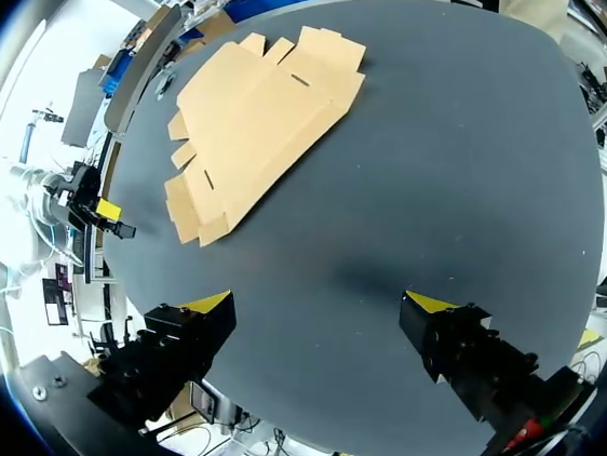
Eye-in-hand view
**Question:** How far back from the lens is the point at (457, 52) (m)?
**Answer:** approximately 0.169 meters

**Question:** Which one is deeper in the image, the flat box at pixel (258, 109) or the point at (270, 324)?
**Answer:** the flat box at pixel (258, 109)

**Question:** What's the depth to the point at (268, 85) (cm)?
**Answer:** approximately 28.9 centimeters

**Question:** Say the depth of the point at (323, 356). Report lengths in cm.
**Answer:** approximately 21.5 centimeters

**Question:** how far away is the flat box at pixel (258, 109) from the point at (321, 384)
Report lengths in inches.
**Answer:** approximately 14.2 inches

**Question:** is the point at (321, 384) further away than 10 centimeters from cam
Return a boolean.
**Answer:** true

